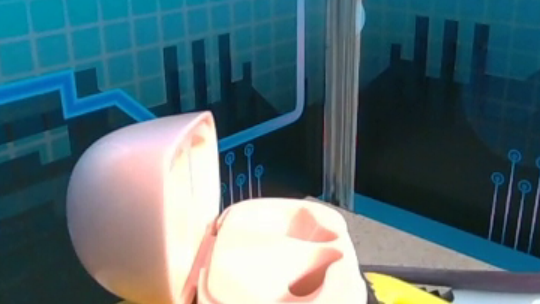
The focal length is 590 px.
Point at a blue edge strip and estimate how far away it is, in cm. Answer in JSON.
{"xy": [426, 228], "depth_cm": 87.0}
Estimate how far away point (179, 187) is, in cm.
7.9
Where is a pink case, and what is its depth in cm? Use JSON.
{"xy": [269, 265], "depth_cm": 7.9}
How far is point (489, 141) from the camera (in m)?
0.796
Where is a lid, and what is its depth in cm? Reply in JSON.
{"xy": [143, 204], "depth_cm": 7.5}
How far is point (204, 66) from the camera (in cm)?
72.5
